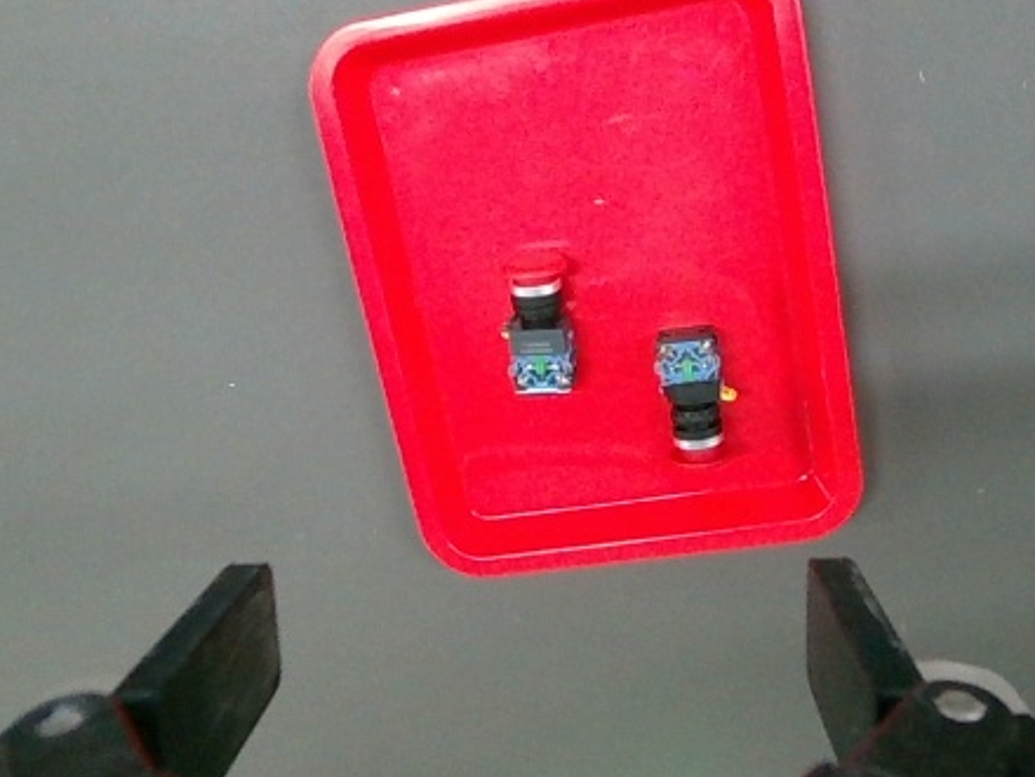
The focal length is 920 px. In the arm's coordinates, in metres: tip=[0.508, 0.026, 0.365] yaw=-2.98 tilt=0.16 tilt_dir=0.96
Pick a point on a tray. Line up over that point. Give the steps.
Tray: pixel (551, 102)
Where the gripper would land: (657, 254)
Error right in the image ~ -0.058 m
Error up in the image ~ 0.086 m
Image right, in the arm's axes = (cos(yaw), sin(yaw)) = (cos(-2.98), sin(-2.98)) = (-0.987, -0.161)
Image up, in the arm's axes = (-sin(yaw), cos(yaw)) = (0.161, -0.987)
Move = error right * image right + error up * image up = -0.058 * (-0.987, -0.161) + 0.086 * (0.161, -0.987) = (0.071, -0.076) m
Goal = tip + move = (0.508, 0.026) + (0.071, -0.076) = (0.579, -0.050) m
Length of the move = sqrt(0.071**2 + (-0.076)**2) = 0.104 m
Lined up before the move (within 0.02 m)? 0.104 >= 0.02, so no
